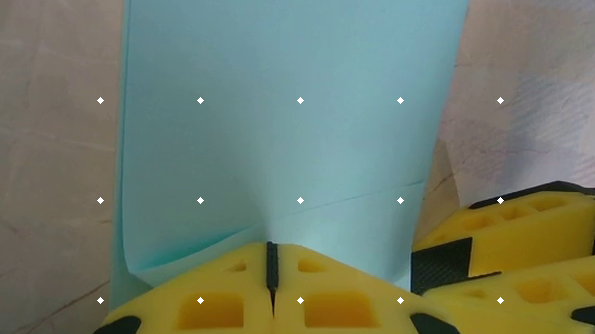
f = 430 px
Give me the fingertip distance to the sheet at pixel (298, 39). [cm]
Approximately 4.9 centimetres.
